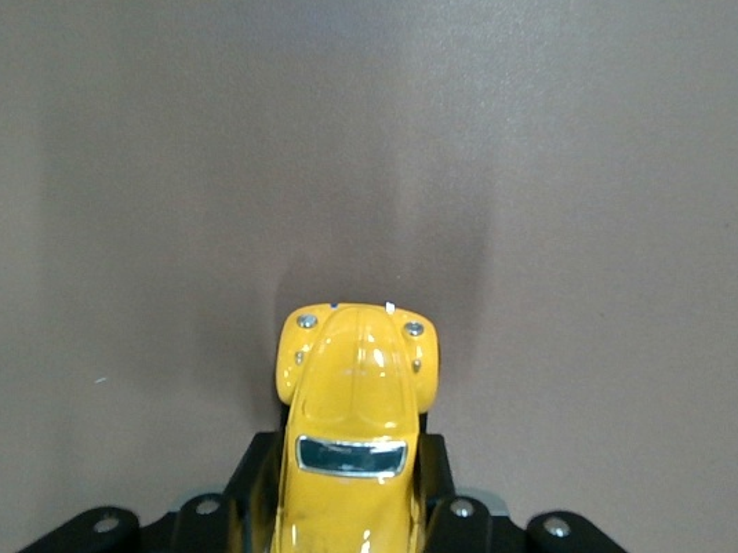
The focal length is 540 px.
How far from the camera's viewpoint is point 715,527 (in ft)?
0.596

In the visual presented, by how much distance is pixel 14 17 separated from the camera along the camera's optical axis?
6.51 inches

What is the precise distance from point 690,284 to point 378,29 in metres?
0.132

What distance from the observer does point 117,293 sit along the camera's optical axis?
0.173 meters

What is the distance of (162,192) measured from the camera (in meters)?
0.170

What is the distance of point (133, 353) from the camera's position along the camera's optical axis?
0.573ft

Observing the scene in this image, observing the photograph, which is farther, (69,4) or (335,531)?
(69,4)

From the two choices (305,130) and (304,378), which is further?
(305,130)

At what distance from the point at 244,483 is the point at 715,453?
0.158 metres

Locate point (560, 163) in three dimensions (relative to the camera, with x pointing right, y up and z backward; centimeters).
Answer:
(6.2, 3.7, -17.1)

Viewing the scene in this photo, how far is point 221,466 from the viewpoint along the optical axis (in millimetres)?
178

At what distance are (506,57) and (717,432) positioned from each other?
146 millimetres

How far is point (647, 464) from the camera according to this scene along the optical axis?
180 mm

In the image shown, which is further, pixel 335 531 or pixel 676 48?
pixel 676 48

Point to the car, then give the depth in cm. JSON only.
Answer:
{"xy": [351, 446], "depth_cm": 13.7}

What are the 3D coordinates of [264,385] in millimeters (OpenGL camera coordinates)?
(-34, -36, -176)

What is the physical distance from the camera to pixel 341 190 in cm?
17.1

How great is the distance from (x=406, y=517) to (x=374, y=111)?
0.392ft
